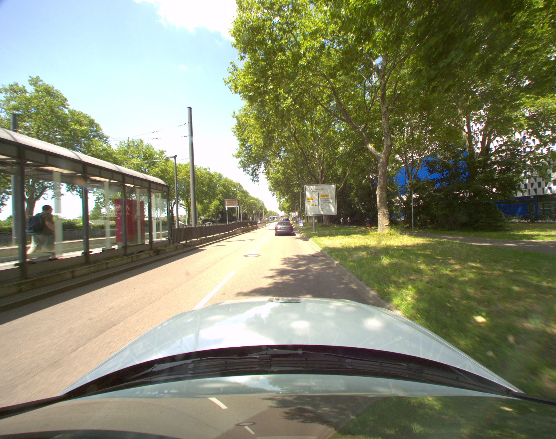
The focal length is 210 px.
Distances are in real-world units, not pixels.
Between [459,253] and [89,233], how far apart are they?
442 inches

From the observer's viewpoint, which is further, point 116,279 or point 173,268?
point 173,268

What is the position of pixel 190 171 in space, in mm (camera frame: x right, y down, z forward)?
(-5940, -3020, 13543)

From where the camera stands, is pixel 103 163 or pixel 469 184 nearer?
pixel 103 163

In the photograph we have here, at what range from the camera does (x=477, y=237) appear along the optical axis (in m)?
13.8

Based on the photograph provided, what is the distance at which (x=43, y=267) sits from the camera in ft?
15.7

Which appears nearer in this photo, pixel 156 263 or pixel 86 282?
pixel 86 282

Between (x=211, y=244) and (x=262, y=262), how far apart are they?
278 inches

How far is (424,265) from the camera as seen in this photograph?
5.20m

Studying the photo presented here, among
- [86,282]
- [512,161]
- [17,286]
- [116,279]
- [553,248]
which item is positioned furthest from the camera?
[512,161]

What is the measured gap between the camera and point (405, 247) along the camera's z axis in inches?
324

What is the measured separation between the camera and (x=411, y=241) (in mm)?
10099

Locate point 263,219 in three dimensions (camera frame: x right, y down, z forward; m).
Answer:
(-6.46, 0.35, 74.17)

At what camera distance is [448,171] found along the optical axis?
2061cm

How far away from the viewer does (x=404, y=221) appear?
27614 mm

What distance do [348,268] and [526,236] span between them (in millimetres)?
14637

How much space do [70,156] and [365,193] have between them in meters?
48.3

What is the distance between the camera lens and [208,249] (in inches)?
441

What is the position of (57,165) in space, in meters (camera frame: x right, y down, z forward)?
(-5.53, -1.28, 5.12)

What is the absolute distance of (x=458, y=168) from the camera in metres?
19.5

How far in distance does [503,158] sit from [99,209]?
175 ft

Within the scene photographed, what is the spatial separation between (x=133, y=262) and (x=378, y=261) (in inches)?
317

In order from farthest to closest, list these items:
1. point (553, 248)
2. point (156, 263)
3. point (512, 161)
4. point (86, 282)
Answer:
1. point (512, 161)
2. point (553, 248)
3. point (156, 263)
4. point (86, 282)
